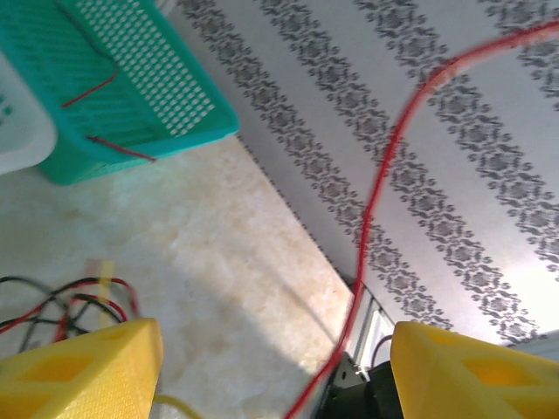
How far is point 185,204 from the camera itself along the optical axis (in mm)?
475

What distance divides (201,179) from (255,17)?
36.0 centimetres

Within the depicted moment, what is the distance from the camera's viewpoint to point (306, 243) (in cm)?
66.1

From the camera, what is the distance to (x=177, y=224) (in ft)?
1.458

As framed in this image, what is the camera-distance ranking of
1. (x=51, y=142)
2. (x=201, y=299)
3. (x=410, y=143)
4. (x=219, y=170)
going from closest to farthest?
(x=51, y=142), (x=201, y=299), (x=219, y=170), (x=410, y=143)

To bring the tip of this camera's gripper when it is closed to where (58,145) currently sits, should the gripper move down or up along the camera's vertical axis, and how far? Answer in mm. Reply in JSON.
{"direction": "up", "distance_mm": 92}

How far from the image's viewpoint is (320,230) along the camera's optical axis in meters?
0.748

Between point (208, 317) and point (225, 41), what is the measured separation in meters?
0.558

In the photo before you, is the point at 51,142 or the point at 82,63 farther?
the point at 82,63

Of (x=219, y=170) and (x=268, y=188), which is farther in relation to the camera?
(x=268, y=188)

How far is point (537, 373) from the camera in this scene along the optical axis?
0.065 m

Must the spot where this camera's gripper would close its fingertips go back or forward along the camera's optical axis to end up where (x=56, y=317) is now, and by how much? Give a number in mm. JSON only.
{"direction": "forward", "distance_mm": 195}

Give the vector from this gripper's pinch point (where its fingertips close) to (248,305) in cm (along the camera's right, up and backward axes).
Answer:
(-3.5, -9.0, -36.8)

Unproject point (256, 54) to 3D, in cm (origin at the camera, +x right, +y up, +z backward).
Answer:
(-3.5, 31.5, -68.3)

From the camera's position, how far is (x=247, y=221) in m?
0.560

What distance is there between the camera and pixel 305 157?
2.331ft

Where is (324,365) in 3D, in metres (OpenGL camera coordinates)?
(0.076, -0.228, -0.510)

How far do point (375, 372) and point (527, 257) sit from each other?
1.298ft

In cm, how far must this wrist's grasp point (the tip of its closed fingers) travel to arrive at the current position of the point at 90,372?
4.6

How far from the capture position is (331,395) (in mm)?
466

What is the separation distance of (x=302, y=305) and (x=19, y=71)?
45.6 cm

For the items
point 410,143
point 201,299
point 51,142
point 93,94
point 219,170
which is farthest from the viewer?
point 410,143

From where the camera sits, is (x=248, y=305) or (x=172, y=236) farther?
(x=248, y=305)

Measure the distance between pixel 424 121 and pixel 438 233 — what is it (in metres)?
0.212

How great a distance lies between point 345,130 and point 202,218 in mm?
341

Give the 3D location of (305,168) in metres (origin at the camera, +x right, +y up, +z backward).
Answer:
(0.066, 0.092, -0.718)

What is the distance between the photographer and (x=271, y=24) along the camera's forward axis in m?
0.653
